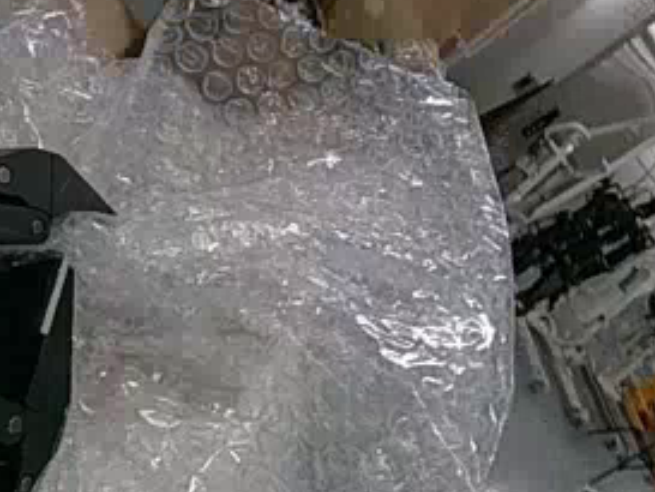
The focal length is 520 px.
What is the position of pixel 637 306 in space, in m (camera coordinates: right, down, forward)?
(2.652, 0.515, 4.404)

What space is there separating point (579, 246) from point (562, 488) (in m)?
1.448

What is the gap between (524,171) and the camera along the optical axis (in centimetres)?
348.0

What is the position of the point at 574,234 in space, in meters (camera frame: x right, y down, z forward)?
(1.410, -0.069, 2.946)

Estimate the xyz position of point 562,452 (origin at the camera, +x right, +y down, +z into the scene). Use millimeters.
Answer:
(1544, 1357, 3379)

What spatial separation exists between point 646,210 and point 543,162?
767 mm

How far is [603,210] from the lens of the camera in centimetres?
279.7

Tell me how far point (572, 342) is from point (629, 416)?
1.357 m

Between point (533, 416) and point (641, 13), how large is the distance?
3.435m

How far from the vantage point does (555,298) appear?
123.72 inches

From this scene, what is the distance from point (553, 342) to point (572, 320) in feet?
1.400

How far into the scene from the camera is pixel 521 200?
364.6cm

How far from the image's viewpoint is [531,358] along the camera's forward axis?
3811 millimetres

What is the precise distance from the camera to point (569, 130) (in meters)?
3.384

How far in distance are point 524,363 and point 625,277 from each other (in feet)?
5.151

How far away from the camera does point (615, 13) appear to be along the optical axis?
4.346m

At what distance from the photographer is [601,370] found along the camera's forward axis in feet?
15.712

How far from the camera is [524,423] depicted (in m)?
3.173
